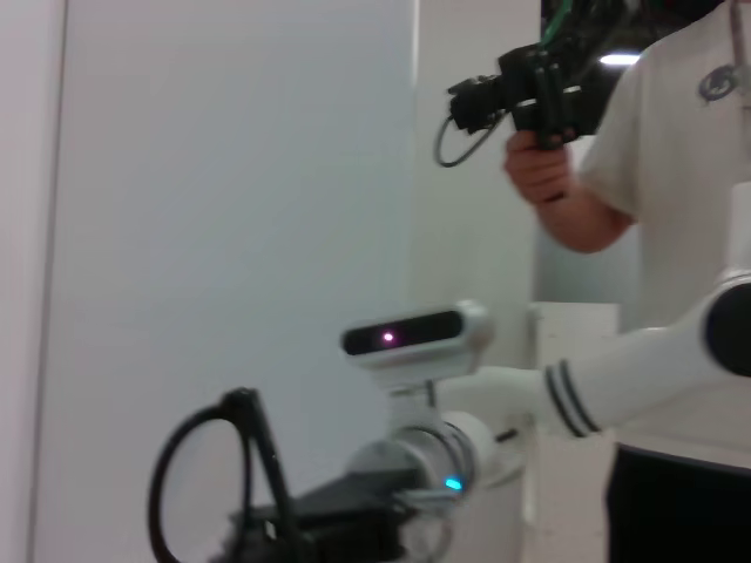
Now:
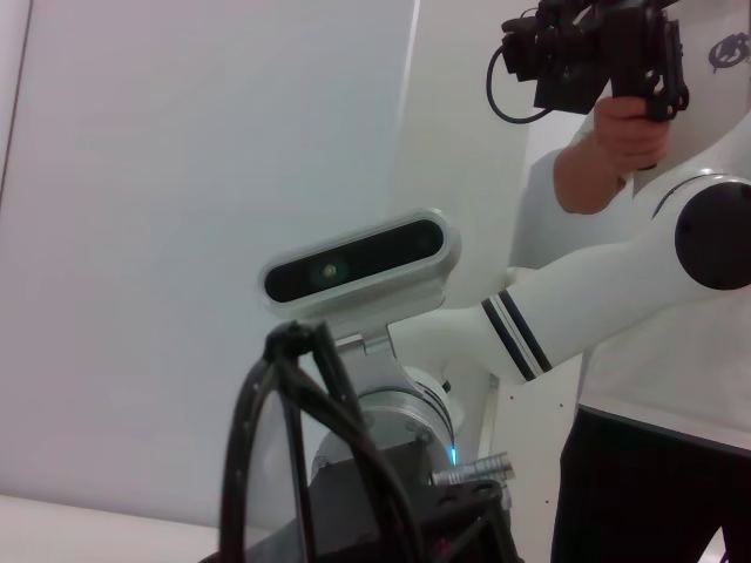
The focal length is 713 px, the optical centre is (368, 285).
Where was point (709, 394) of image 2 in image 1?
[741, 423]
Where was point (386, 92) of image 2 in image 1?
[391, 172]
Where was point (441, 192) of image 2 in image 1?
[454, 236]
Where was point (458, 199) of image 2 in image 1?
[471, 240]
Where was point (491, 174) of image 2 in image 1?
[501, 211]
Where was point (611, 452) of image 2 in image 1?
[653, 487]
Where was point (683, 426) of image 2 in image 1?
[720, 457]
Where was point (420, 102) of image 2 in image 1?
[424, 152]
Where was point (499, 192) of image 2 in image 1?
[511, 228]
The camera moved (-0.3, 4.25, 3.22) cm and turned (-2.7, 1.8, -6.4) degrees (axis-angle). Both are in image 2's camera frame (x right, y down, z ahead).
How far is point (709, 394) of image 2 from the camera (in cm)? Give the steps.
Same point in image 1: (741, 423)
Lens distortion: small
Corrected for the turn = (741, 423) rotated by (2.7, -1.8, 6.4) degrees = (694, 425)
Shift in y = 425 - 394 = 31 px
Pixels from centre = 425 - 285 = 140 px
Depth = (focal length × move down - pixels from centre × move ahead) / shift = (713 × 4.25 - 140 × 3.22) / 31 = (3030.25 - 450.8) / 31 = 2579.45 / 31 = 83.2 cm
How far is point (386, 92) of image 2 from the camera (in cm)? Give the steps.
Same point in image 1: (391, 172)
Lens distortion: small
Corrected for the turn = (391, 172) rotated by (2.7, -1.8, 6.4) degrees = (383, 139)
Shift in y = 139 - 92 = 47 px
Pixels from centre = 139 - 285 = -146 px
Depth = (focal length × move down - pixels from centre × move ahead) / shift = (713 × 4.25 - (-146) × 3.22) / 47 = (3030.25 - (-470.12)) / 47 = 3500.37 / 47 = 74.5 cm
